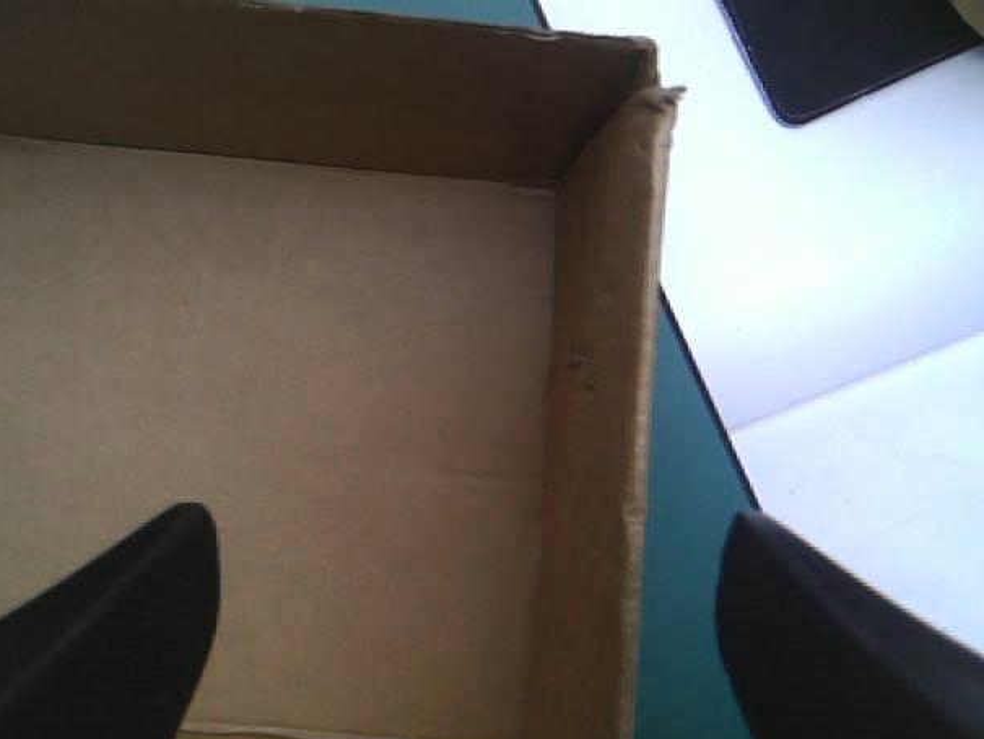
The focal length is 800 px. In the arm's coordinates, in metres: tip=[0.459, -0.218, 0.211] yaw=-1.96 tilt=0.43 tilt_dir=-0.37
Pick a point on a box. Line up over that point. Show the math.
Box: pixel (306, 272)
Where the gripper would land: (467, 478)
Gap right in the image: about -0.055 m
Gap up in the image: about 0.067 m
Image right, in the arm's axes = (cos(yaw), sin(yaw)) = (cos(-1.96), sin(-1.96)) = (-0.379, -0.925)
Image up, in the arm's axes = (-sin(yaw), cos(yaw)) = (0.925, -0.379)
Move = gap right * image right + gap up * image up = -0.055 * (-0.379, -0.925) + 0.067 * (0.925, -0.379) = (0.083, 0.025) m
Target = tip + move = (0.459, -0.218) + (0.083, 0.025) = (0.542, -0.193) m
Distance to move = sqrt(0.083^2 + 0.025^2) = 0.087 m
Lined up before the move (within 0.02 m)? 0.087 >= 0.02, so no
